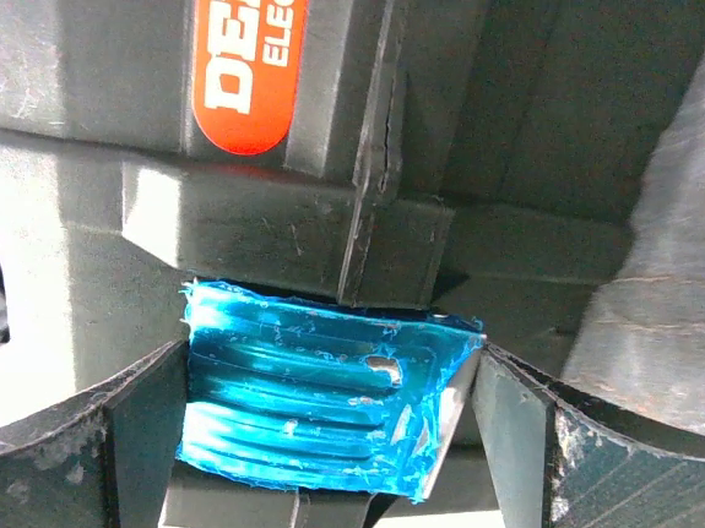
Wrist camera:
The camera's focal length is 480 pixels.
Give your best guess for how wide the ridged blue plastic side latch is. -> That'd be about 82 mm.
Work out which of the ridged blue plastic side latch and the red label is closer to the camera. -> The red label is closest.
